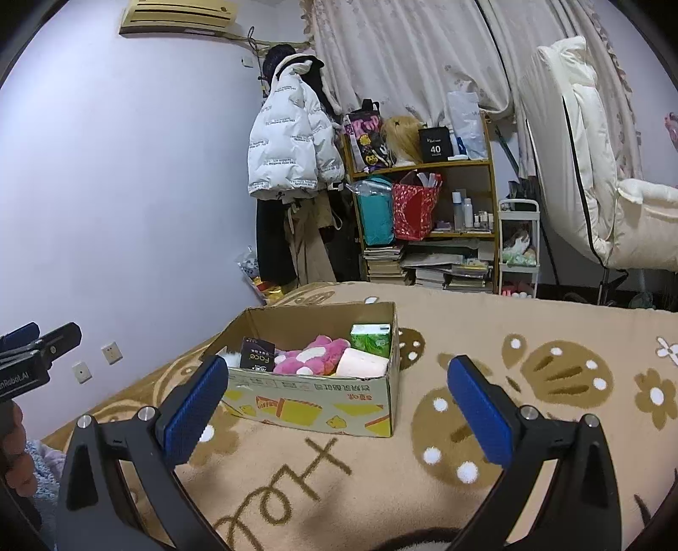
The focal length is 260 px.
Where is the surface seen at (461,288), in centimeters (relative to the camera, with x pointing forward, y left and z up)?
(118.1, -60.2, -3.8)

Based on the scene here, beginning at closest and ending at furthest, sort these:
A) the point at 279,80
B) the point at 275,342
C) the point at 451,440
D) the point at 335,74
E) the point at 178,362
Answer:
the point at 451,440 → the point at 275,342 → the point at 178,362 → the point at 279,80 → the point at 335,74

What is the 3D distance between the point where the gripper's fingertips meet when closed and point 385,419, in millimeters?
178

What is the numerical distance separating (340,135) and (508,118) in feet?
2.859

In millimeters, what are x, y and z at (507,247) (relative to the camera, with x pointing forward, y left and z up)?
(989, -756, 151)

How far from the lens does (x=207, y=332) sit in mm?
1276

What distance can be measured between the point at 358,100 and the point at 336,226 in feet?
2.468

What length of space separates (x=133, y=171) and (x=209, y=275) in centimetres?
69.5

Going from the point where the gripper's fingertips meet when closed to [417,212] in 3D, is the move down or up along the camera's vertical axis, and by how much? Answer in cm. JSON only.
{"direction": "up", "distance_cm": 33.4}

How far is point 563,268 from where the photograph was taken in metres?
1.012

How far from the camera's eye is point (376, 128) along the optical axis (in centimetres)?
110.2

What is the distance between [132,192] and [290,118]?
813 millimetres

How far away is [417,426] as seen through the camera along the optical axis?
27.3 centimetres

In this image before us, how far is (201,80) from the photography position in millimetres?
1024

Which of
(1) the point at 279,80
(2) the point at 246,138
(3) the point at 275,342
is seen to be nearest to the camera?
(3) the point at 275,342

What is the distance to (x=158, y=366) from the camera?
1.043 m

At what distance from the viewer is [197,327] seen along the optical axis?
1.231 metres

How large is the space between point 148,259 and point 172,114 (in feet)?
2.544

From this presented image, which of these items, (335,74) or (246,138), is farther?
(246,138)

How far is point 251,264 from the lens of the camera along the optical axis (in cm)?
133.7

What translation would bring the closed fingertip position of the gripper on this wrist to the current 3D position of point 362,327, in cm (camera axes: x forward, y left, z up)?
(23.0, -3.2, -2.8)

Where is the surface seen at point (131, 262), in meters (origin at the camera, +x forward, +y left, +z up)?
(0.930, 0.957, 0.088)

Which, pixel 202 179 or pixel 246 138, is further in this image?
pixel 246 138

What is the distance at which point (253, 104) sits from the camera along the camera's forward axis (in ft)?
4.417

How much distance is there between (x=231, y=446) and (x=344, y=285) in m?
0.547

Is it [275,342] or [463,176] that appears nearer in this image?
[275,342]

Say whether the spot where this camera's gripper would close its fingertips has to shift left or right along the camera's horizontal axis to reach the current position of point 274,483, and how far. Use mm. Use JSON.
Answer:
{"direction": "left", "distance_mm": 74}
